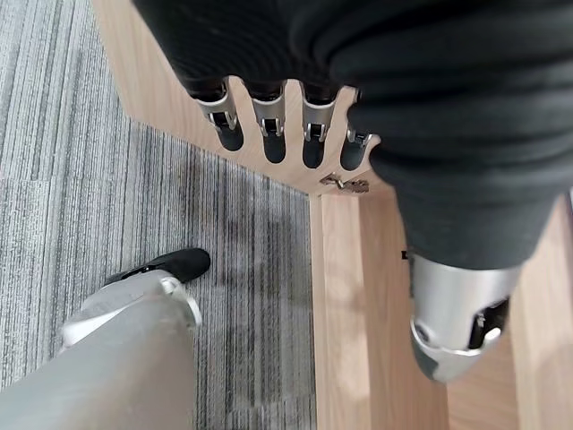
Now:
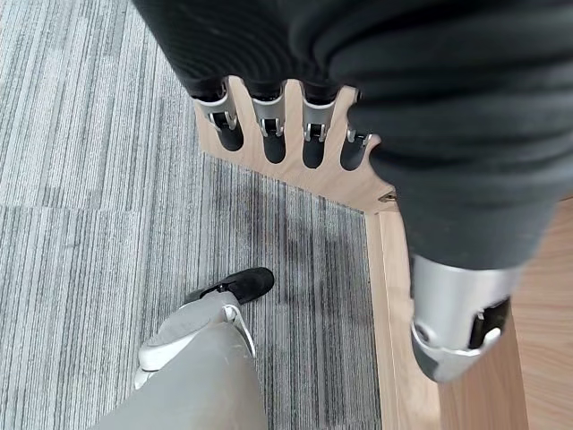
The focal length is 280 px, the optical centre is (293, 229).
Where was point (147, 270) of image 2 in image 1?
[58, 249]
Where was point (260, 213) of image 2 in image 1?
[196, 190]
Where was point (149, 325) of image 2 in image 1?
[62, 311]
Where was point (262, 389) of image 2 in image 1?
[195, 373]
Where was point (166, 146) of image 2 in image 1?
[84, 107]
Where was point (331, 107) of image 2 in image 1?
on the gripper
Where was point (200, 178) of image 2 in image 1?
[125, 147]
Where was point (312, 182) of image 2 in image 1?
[256, 160]
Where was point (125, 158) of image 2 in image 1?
[31, 117]
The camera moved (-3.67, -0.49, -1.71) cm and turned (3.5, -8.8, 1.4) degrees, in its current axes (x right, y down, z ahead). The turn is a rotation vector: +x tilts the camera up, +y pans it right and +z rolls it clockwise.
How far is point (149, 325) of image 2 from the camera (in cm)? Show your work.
In image 1: (62, 311)
Lens distortion: small
Without the rotation = (62, 311) rotated by (-3.5, 8.8, -1.4) degrees = (125, 325)
Shift in x = 125 - 149 = -24 px
Pixels from centre = 125 - 293 = -168 px
Depth = (focal length * move right - pixels from centre * move ahead) / shift = (280 * (-3.67) - (-168) * (-1.71)) / (-24) = (-1027.6 - 287.28) / (-24) = -1314.88 / (-24) = 54.8 cm
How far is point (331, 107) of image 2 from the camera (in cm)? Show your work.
In image 1: it moves with the camera, so can't triangulate
Estimated depth ~ 14.5 cm
